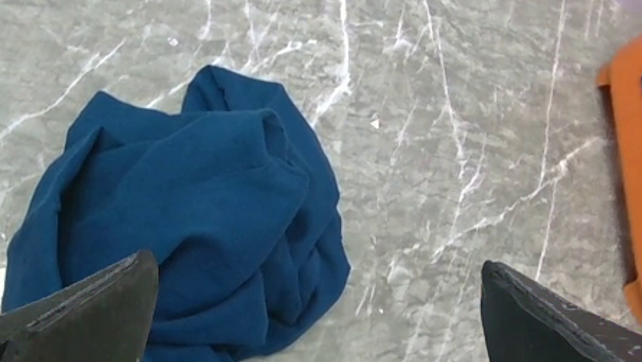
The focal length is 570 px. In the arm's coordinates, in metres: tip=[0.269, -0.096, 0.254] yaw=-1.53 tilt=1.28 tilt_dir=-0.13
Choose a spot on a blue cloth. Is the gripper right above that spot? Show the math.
Blue cloth: at (223, 186)
Spot straight below the gripper: (170, 333)
Error right in the picture ≈ 0.014 m
Error up in the picture ≈ 0.073 m
Picture right, in the arm's axes = (cos(yaw), sin(yaw)) = (cos(-1.53), sin(-1.53)) = (0.041, -0.999)
Picture up, in the arm's axes = (-sin(yaw), cos(yaw)) = (0.999, 0.041)
Move = error right × picture right + error up × picture up = 0.014 × (0.041, -0.999) + 0.073 × (0.999, 0.041) = (0.074, -0.011) m
Target = tip + move = (0.269, -0.096) + (0.074, -0.011) = (0.343, -0.107) m
Length of the move = √(0.074² + (-0.011)²) = 0.075 m
Lined up (within 0.02 m)? 0.075 ≥ 0.02, so no
